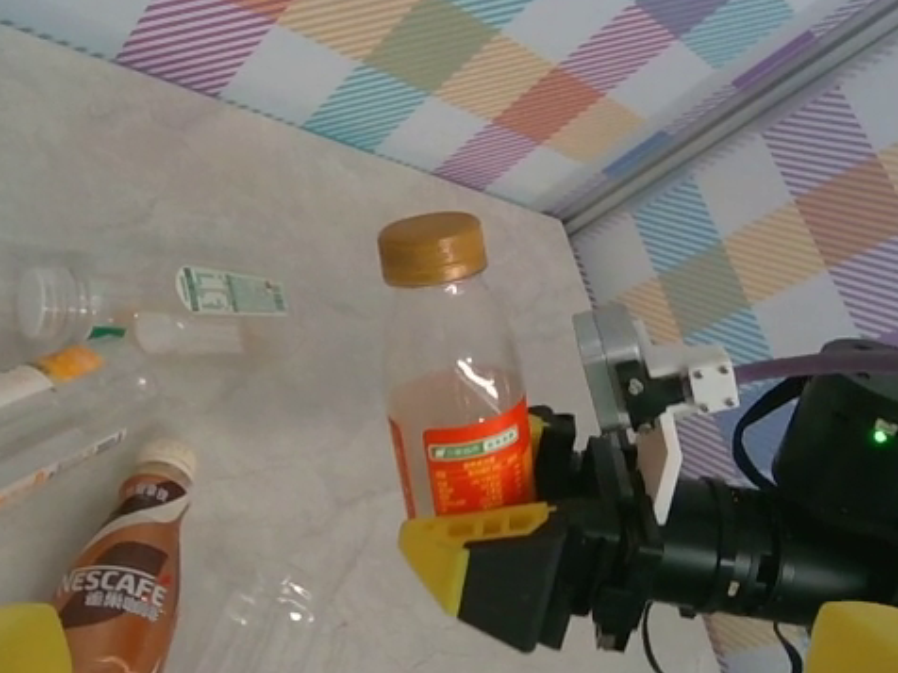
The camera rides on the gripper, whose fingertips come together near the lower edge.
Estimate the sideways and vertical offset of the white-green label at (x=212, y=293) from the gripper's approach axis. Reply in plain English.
In the tool frame, pointing the fingers straight at the white-green label at (x=212, y=293) calls for a shift of 13.1 cm to the left and 8.5 cm down.
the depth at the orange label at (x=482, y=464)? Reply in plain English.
Close to 29.1 cm.
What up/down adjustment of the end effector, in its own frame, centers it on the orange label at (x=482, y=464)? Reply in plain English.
The up/down offset of the orange label at (x=482, y=464) from the tool axis, in the gripper frame, is 9.1 cm down.
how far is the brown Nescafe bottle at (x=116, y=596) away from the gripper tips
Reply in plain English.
Around 29.2 cm, I'd say.
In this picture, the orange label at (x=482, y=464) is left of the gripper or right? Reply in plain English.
Right for the orange label at (x=482, y=464).
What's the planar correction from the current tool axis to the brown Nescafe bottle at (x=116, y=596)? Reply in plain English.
It's 14.4 cm to the left and 17.1 cm down in the gripper's frame.
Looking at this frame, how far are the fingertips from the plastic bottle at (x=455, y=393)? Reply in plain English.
I estimate 19.2 cm.
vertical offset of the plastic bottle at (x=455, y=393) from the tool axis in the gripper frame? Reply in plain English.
The up/down move of the end effector in its own frame that lines it up with the plastic bottle at (x=455, y=393) is 6.2 cm down.
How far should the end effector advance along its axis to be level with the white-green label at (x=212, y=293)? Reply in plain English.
That'd be 34.9 cm.
